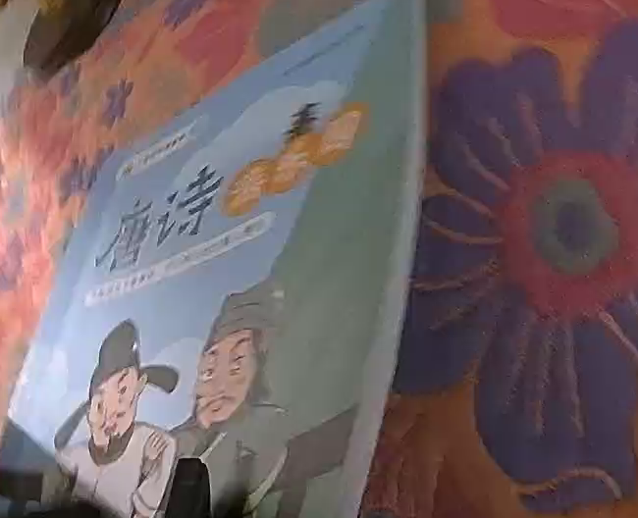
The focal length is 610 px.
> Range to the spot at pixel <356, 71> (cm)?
Depth: 18.0 centimeters.
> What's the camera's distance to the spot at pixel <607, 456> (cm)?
Roughly 11.3 centimeters from the viewpoint.
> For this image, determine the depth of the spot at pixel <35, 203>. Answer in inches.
Approximately 13.2 inches.
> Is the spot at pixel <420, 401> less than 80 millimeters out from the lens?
Nope.
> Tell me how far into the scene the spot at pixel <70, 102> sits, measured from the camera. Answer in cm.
Around 34.9 centimeters.
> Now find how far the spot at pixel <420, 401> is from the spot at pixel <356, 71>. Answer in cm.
Around 9.9 centimeters.
